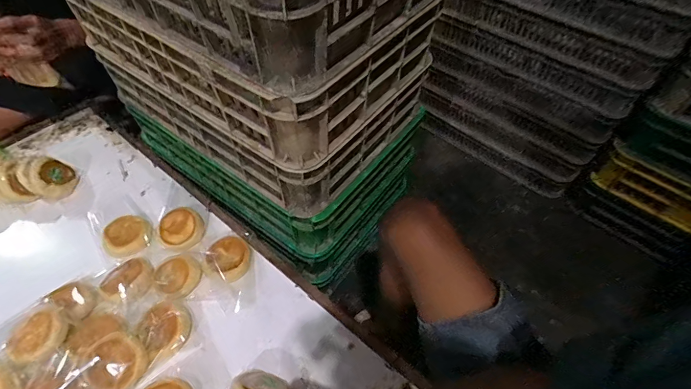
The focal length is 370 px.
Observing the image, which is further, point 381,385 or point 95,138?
point 95,138

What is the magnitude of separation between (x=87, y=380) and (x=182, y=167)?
17.79 inches

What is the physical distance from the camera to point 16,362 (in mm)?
621

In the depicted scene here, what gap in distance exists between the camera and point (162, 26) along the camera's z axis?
20.61 inches

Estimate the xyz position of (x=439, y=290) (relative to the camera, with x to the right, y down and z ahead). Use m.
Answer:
(0.137, 0.140, 0.536)

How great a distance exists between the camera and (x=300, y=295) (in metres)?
0.74

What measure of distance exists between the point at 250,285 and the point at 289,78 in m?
0.46

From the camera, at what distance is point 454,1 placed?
105.9 centimetres

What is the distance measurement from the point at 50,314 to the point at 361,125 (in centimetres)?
63.7

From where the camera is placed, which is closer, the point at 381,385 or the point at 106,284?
the point at 381,385

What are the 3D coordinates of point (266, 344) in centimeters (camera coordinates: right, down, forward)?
(-14.8, 28.1, 69.2)

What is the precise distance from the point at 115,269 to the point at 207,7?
0.58m

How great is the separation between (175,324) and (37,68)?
0.60 metres

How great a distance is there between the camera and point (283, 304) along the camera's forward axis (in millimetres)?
729

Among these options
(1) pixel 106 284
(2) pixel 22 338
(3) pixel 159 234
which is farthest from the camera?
(3) pixel 159 234

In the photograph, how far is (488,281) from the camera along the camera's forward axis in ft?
1.74

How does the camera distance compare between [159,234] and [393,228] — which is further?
[159,234]

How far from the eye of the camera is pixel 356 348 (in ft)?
2.26

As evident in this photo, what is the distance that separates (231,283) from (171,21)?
0.47 m

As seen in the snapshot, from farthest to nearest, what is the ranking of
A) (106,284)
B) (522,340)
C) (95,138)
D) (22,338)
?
(95,138) > (106,284) > (22,338) > (522,340)

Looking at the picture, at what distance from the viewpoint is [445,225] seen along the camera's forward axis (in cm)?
54.4

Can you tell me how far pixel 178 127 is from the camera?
0.74 m

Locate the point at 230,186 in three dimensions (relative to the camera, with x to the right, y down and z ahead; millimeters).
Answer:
(-240, -17, 767)
